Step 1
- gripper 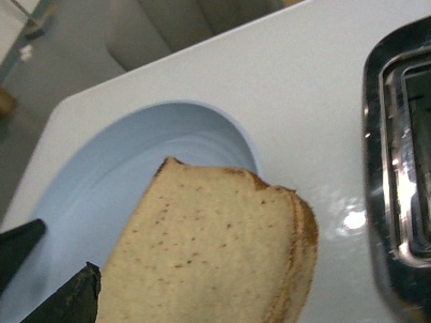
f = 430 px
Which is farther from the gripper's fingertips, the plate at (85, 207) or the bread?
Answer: plate
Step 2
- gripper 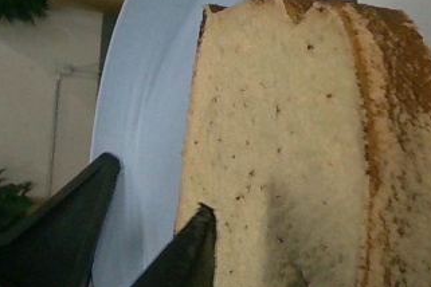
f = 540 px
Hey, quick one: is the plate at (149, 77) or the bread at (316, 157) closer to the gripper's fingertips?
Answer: bread
